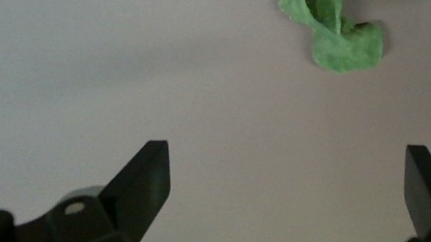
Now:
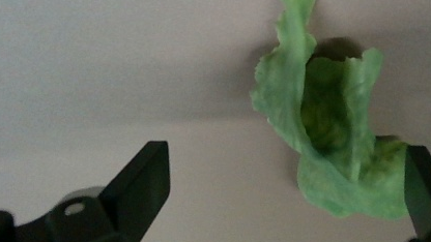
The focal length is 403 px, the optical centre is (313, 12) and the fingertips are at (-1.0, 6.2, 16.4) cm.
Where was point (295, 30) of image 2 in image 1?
out of view
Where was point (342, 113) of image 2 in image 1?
[329, 1]
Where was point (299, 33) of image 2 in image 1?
out of view
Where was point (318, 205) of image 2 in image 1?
[326, 66]
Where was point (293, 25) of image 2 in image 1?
out of view
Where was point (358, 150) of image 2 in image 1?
[339, 16]
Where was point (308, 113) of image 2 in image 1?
[311, 5]
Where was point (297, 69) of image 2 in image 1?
out of view
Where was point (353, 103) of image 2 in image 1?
out of view
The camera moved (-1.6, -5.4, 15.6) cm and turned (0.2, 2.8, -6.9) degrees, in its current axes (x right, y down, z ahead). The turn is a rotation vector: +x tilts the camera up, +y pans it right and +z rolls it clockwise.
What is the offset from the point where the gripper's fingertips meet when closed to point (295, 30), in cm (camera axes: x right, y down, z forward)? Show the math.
Match in image 1: out of view, so can't triangulate
Depth by eye ~ 18.8 cm
Right of the camera = (x - centre x) * depth / focal length = (295 - 313) * 18.8 / 403 = -0.8 cm
Down from the camera = (y - centre y) * depth / focal length = (30 - 12) * 18.8 / 403 = 0.8 cm
Offset = (right, down, depth) - fingertips = (-0.8, 0.8, 18.8) - (-1.0, 6.2, 16.4) = (0.2, -5.4, 2.4) cm
Would the fingertips close on that exact spot? no
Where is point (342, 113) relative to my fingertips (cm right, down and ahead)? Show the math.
Match in image 1: (329, 1)
Lens distortion: small
Without the rotation = (329, 1) rotated by (-0.2, -2.8, 6.9) degrees = (310, 3)
Shift in y = 3 - 113 = -110 px
Pixels from centre = 3 - 12 = -9 px
Depth = (focal length * move down - pixels from centre * move ahead) / shift = (403 * (-5.4) - (-9) * 15.6) / (-110) = (-2176.2 - (-140.4)) / (-110) = -2035.8 / (-110) = 18.5 cm
Right of the camera = (x - centre x) * depth / focal length = (342 - 313) * 18.5 / 403 = 1.3 cm
Down from the camera = (y - centre y) * depth / focal length = (113 - 12) * 18.5 / 403 = 4.6 cm
Offset = (right, down, depth) - fingertips = (1.3, 4.6, 18.5) - (-1.0, 6.2, 16.4) = (2.3, -1.6, 2.1) cm
Would the fingertips close on that exact spot? no
